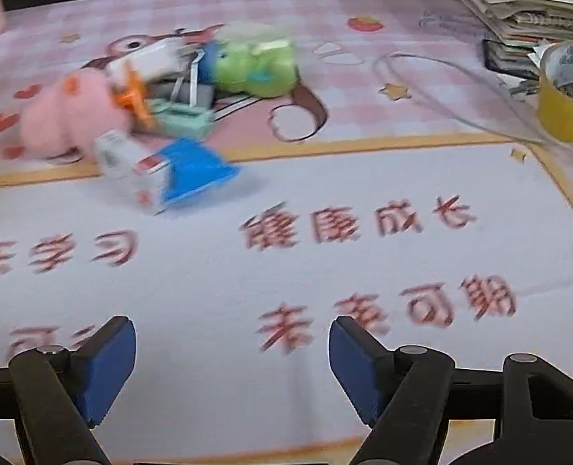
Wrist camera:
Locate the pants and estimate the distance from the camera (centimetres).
I can't see the pants here.

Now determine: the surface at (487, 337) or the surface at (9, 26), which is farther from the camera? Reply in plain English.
Farther: the surface at (9, 26)

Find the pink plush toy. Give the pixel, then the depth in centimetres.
(64, 121), 29.2 cm

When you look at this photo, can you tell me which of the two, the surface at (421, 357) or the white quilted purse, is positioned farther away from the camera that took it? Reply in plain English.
I'd need a view that shows the white quilted purse, and this one doesn't.

